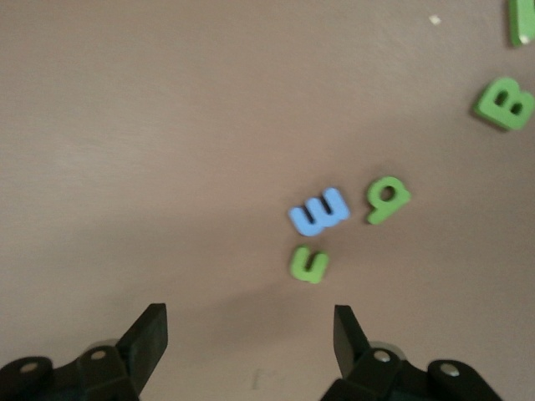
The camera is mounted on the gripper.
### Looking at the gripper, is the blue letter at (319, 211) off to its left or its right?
right

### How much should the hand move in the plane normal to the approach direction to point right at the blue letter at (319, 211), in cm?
4 centimeters right, 5 centimeters up

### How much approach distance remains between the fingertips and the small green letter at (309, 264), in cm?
8 centimeters

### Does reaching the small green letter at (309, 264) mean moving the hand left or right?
right

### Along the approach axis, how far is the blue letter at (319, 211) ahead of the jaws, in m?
0.07 meters

